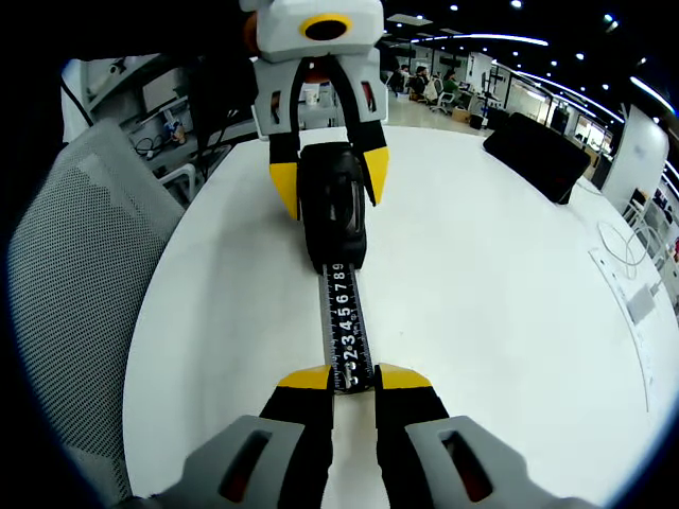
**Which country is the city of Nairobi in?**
Nairobi is in Kenya.

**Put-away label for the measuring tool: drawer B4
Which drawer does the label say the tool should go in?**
Drawer B4

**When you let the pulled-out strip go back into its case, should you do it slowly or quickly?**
Slowly

**Which one's further back, the spot at pixel (211,159) or the spot at pixel (325,76)? Format: JSON**
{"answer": "spot at pixel (211,159)"}

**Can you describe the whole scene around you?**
A white table fills most of the view, with a tape measure held between two grippers and a grey mesh chair at the left. Behind it is a large open office with desks, seated people and bright ceiling lights.

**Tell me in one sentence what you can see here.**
Two grippers with yellow-tipped fingers are holding a black tape measure over a white table, with its numbered tape partly pulled out.

